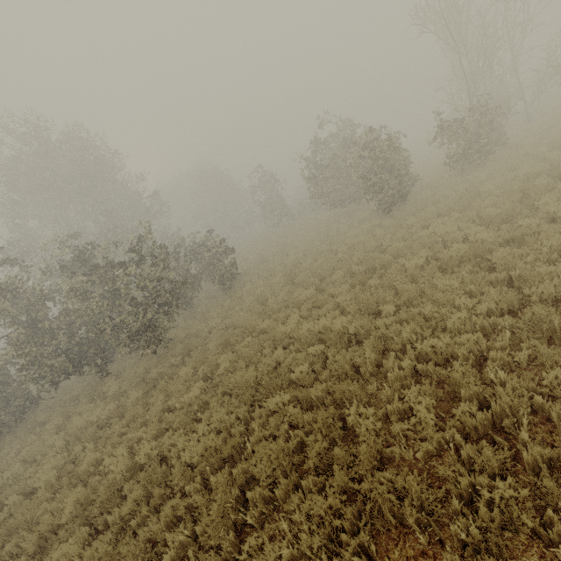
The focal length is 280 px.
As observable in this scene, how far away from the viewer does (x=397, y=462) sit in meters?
4.35

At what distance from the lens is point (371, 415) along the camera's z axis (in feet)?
15.5

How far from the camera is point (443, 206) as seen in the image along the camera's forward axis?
503 inches

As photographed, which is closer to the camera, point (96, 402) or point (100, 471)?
point (100, 471)

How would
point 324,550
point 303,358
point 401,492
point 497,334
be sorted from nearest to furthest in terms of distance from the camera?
point 324,550
point 401,492
point 497,334
point 303,358

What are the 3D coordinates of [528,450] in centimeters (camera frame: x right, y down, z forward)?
(325, 224, 368)

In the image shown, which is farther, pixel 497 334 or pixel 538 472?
pixel 497 334

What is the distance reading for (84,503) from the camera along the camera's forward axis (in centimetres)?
615

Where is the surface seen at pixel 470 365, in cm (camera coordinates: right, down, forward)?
(342, 154, 506)

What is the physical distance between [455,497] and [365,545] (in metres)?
1.27

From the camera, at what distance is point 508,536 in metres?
3.12

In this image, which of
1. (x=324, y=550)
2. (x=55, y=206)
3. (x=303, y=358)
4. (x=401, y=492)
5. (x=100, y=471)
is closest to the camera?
(x=324, y=550)

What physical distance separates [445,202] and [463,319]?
1026 cm

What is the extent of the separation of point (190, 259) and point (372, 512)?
15.8 metres

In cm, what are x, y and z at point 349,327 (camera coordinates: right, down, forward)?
(183, 125, 747)

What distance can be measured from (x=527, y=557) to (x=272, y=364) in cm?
560

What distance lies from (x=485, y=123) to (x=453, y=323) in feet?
53.8

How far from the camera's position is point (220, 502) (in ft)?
15.5

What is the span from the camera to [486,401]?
4.46 meters

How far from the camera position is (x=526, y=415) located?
4.03 metres

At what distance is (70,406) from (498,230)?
18.4m

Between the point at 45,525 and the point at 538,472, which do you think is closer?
the point at 538,472
